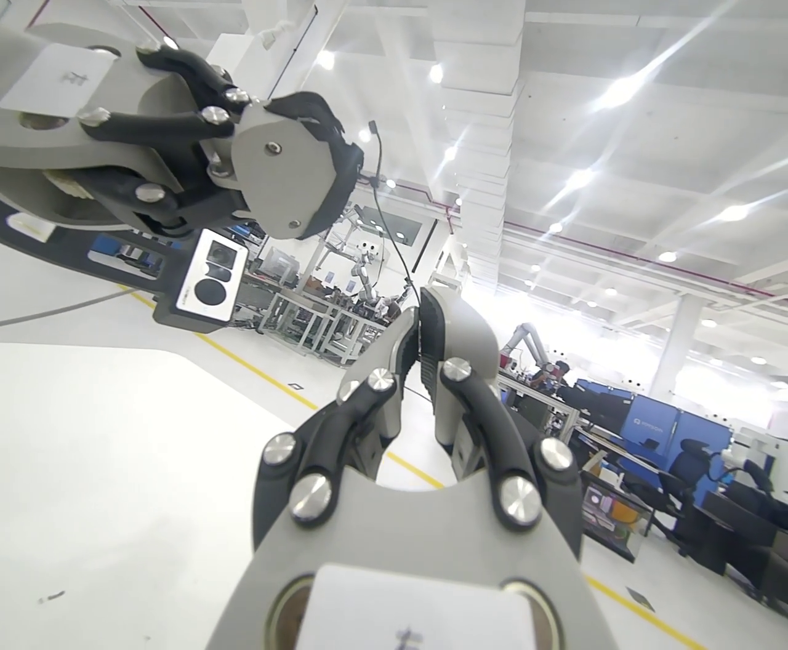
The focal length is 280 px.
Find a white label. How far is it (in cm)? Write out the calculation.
Location: (357, 608)
Opposite edges: (307, 607), (529, 607)
Size in pixels = 529 - 307 = 222 px
Real size ≈ 3.5 cm
Depth = focal length · real size / size in pixels = 280 · 3.5 / 222 = 4.4 cm
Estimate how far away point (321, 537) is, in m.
0.052
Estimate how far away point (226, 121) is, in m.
0.099
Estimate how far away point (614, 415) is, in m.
2.680
